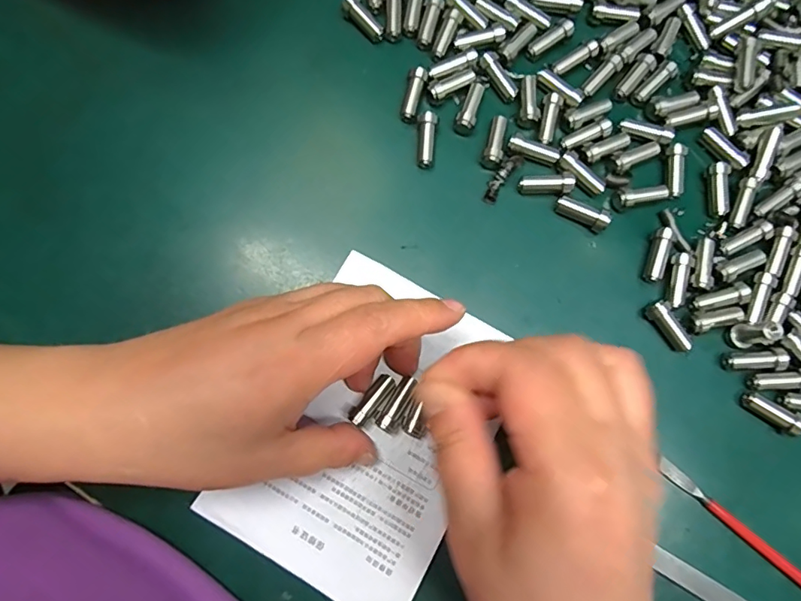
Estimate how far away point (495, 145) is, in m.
0.259
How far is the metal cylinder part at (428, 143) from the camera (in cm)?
26.3
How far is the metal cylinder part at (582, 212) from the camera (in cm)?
25.7
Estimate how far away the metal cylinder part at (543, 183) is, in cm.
25.8
